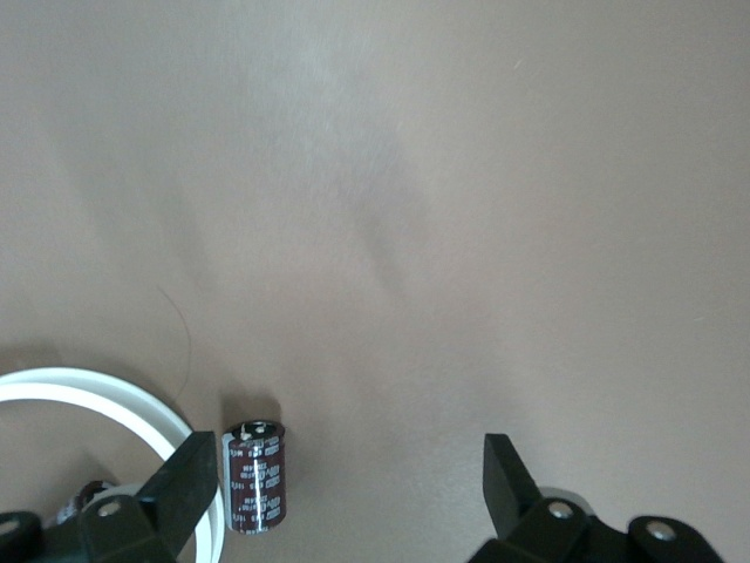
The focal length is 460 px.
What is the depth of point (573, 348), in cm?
24.1
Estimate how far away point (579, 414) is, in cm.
24.5
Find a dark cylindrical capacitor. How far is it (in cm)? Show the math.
Position in the image: (256, 476)
Edges: (252, 421), (256, 533)
Span in the image = √((256 - 252)² + (533 - 421)²) = 112 px
Actual span ≈ 5.2 cm
Depth = focal length × actual span / span in the image = 460 × 5.2 / 112 = 21.4 cm
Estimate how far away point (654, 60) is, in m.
0.226
